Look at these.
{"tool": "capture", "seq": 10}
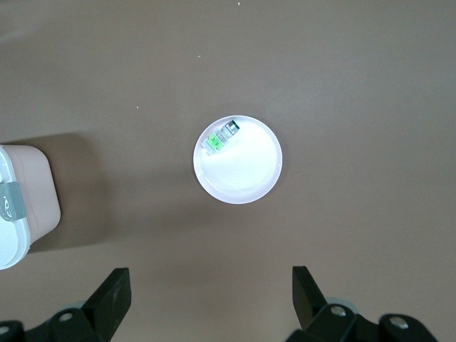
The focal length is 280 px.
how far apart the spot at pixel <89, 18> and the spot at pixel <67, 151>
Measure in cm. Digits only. 28
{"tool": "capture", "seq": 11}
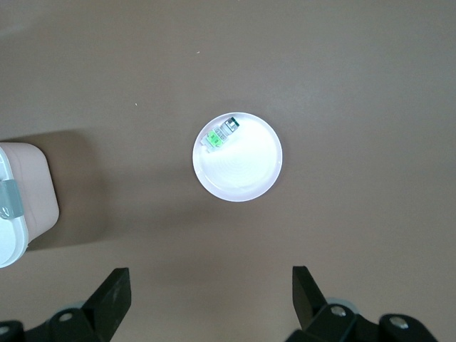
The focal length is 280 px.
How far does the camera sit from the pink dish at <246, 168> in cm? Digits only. 58
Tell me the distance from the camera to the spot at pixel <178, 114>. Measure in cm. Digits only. 58
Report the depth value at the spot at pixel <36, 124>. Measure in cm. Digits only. 59
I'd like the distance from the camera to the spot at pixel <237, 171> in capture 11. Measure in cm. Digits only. 58
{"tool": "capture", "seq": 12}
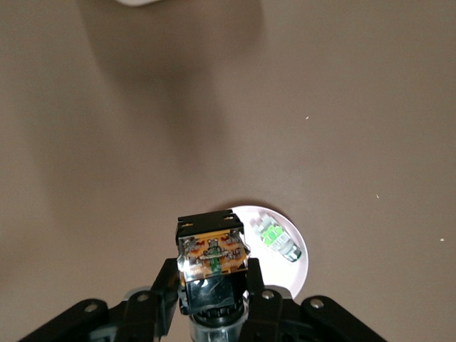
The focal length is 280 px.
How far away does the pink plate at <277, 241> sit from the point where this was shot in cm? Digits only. 41
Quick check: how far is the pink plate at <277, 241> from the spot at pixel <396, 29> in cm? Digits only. 36
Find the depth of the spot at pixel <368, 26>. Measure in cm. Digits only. 40
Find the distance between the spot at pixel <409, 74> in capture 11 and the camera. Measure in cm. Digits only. 54
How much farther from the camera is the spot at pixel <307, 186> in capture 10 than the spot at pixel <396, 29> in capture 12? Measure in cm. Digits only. 19
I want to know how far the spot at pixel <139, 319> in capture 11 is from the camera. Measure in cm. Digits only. 65
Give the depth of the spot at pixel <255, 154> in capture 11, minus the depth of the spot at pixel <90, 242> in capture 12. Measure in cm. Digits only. 14
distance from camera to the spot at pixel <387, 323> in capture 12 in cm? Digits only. 45
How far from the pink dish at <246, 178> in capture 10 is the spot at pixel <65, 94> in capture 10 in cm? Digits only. 43
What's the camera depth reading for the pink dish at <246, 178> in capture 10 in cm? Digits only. 59
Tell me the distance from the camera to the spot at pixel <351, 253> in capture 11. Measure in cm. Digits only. 60
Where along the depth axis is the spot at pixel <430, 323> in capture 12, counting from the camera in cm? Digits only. 45
